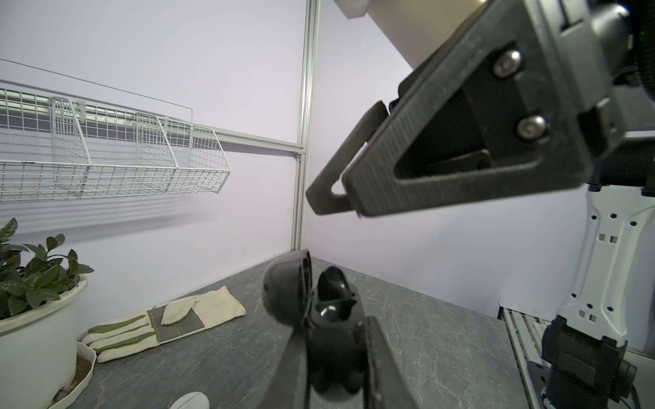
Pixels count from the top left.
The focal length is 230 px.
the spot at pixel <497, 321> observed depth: 58.5 centimetres
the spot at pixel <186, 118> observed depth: 53.6 centimetres
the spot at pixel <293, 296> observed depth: 8.2 centimetres
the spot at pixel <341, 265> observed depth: 89.5 centimetres
